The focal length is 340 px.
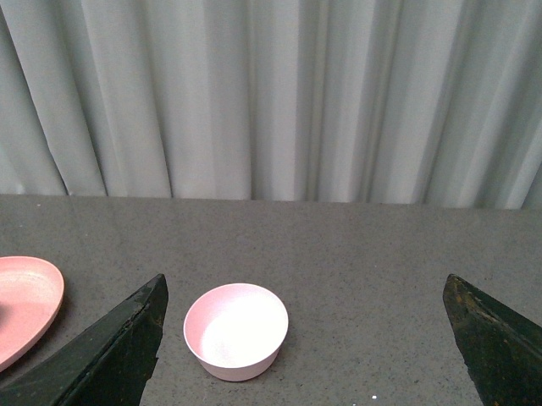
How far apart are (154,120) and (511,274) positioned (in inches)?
26.49

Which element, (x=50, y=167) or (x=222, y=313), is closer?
(x=222, y=313)

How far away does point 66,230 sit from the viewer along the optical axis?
625 mm

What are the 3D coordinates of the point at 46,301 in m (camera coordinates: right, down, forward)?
(-0.313, 0.131, 0.464)

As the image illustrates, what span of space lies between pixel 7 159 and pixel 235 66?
520mm

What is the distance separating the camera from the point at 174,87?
0.617 meters

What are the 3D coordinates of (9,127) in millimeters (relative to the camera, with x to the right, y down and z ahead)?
(-508, -155, 649)

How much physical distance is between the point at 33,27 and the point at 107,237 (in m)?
0.366

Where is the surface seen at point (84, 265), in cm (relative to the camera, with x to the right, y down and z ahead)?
(-30.5, 9.5, 54.6)

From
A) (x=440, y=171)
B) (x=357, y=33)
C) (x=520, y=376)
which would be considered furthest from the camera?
(x=440, y=171)

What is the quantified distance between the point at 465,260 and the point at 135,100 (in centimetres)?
63.9

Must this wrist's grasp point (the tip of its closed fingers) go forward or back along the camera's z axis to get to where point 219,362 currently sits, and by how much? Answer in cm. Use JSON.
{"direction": "forward", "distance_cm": 29.4}

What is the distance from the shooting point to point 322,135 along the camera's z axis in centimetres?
69.9

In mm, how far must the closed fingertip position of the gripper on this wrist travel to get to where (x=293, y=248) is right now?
486

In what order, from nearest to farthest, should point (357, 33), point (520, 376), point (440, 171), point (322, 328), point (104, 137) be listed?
point (520, 376), point (322, 328), point (357, 33), point (104, 137), point (440, 171)

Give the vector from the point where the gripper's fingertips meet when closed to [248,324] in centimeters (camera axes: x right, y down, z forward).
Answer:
(-3.8, 13.2, 34.3)

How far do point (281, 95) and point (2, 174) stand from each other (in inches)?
24.58

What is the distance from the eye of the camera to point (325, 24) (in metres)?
0.583

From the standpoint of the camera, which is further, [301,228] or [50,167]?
[50,167]

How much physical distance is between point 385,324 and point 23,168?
76.1 cm

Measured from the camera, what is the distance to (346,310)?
46.3cm

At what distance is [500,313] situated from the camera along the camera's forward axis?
0.080 meters

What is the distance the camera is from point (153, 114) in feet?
2.092

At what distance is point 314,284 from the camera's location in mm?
508

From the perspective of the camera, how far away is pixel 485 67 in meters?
0.599

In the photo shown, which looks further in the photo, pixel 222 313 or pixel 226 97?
pixel 226 97

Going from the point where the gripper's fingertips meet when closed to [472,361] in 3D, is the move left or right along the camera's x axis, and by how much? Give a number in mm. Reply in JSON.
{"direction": "right", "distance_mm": 45}
